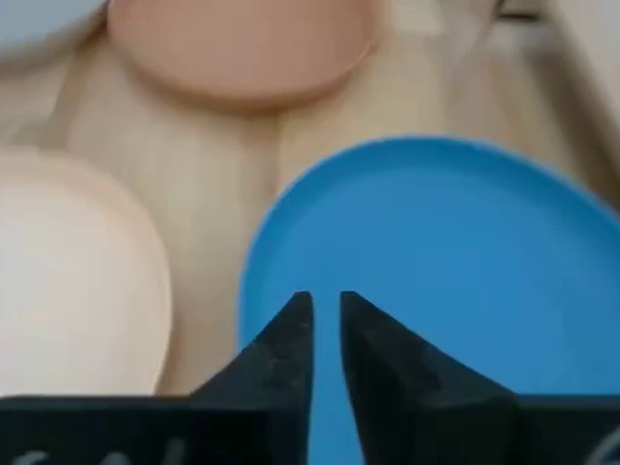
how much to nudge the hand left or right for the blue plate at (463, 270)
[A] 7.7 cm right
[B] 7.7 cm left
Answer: [A] 7.7 cm right
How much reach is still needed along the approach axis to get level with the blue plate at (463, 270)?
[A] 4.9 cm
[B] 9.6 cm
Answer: [B] 9.6 cm
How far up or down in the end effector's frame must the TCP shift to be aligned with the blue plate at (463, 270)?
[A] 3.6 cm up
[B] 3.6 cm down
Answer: [B] 3.6 cm down
